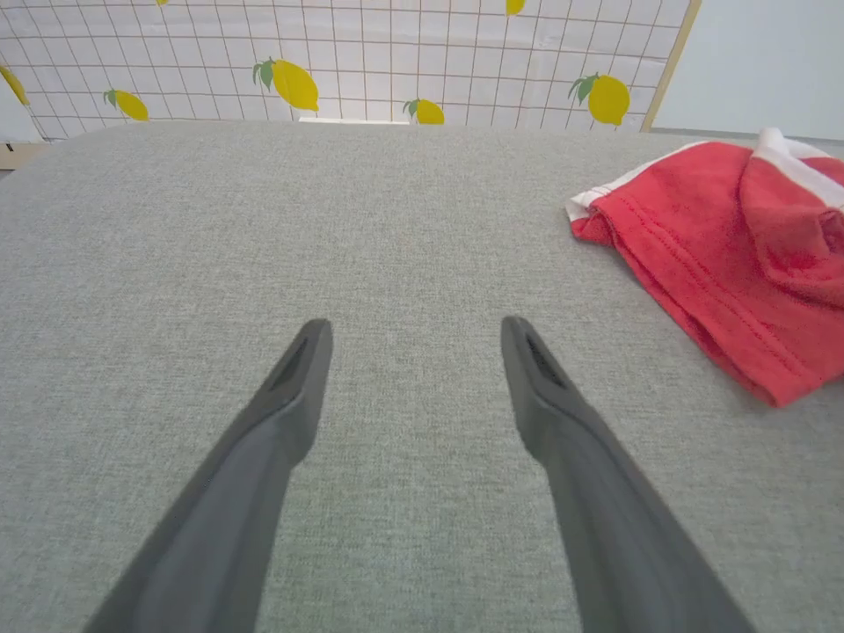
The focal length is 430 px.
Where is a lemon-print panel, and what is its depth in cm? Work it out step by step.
Position in the image: (367, 54)
Opposite edges: (7, 69), (672, 69)
Span in the image = 672 − 7 = 665 px
Real span ≈ 126.8 cm
Depth = focal length × real span ÷ span in the image = 430 × 126.8 ÷ 665 = 82.0 cm
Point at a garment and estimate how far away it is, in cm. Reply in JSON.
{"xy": [718, 255], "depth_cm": 18.3}
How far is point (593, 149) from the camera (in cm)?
32.6
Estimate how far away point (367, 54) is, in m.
0.768
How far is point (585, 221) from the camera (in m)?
0.231
